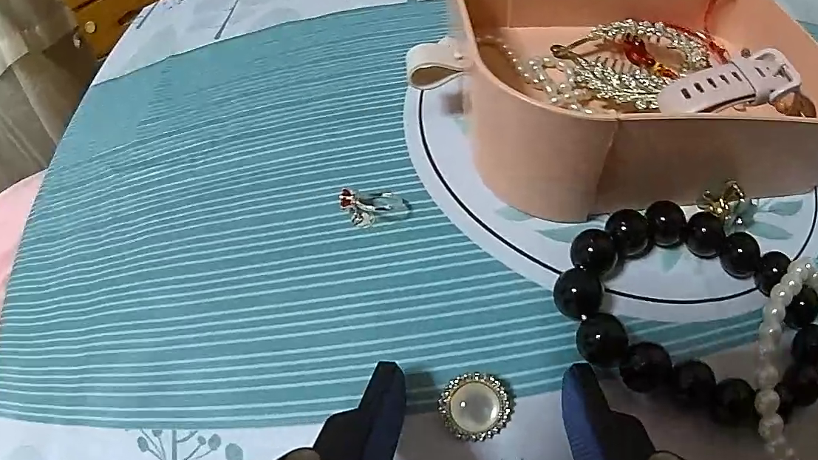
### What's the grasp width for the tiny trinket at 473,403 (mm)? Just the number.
20

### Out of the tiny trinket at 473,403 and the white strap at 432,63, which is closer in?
tiny trinket

